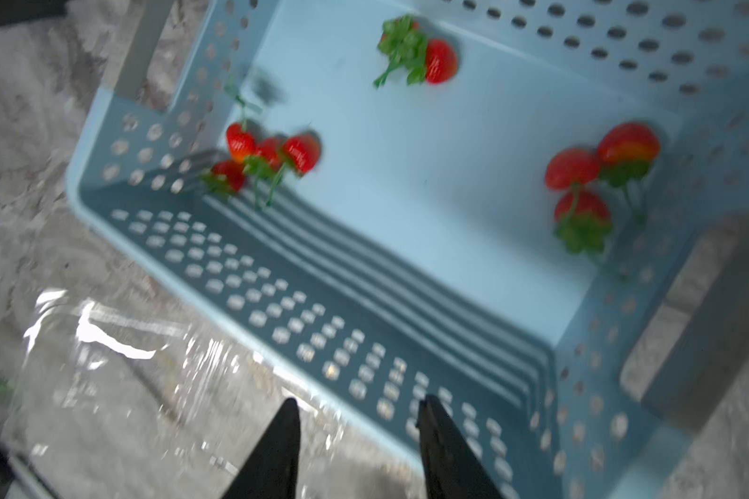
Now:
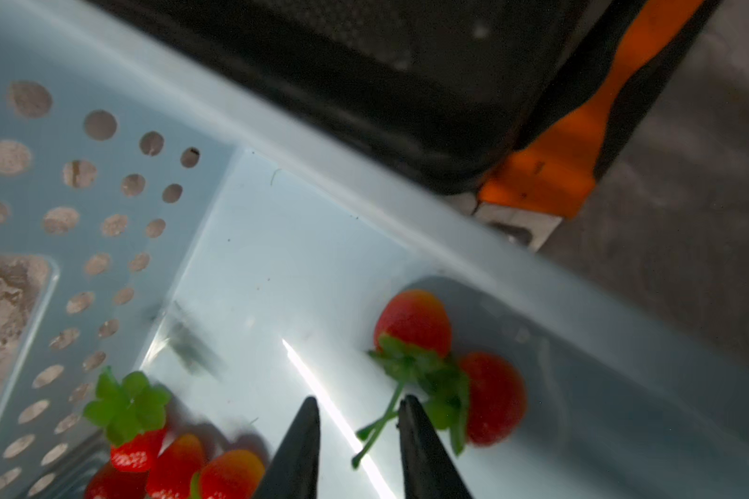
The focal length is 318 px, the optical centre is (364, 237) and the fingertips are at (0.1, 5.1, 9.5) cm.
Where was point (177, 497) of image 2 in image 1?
[270, 158]
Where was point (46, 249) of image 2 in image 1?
out of view
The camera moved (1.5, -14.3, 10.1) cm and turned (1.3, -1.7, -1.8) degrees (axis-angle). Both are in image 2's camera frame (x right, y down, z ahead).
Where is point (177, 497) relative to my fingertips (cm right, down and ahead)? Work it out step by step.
Same point in image 1: (270, 158)
Lens distortion: small, but non-square pixels can throw off triangulation
Depth ≈ 12.3 cm
Right of the camera ≈ -7.3 cm
Down from the camera ≈ 9.4 cm
Offset = (right, down, depth) − fingertips = (-7.3, 9.4, 12.3) − (0.1, 5.1, 9.5) = (-7.4, 4.3, 2.8) cm
Between the fingers? no
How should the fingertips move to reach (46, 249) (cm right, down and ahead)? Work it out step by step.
Same point in image 1: out of view, so can't triangulate
Depth ≈ 9.6 cm
Right of the camera = (x − centre x) × depth / focal length = (46 − 364) × 9.6 / 318 = -9.6 cm
Down from the camera = (y − centre y) × depth / focal length = (249 − 237) × 9.6 / 318 = 0.4 cm
Offset = (right, down, depth) − fingertips = (-9.6, 0.4, 9.6) − (0.1, 5.1, 9.5) = (-9.7, -4.7, 0.1) cm
Between the fingers? no
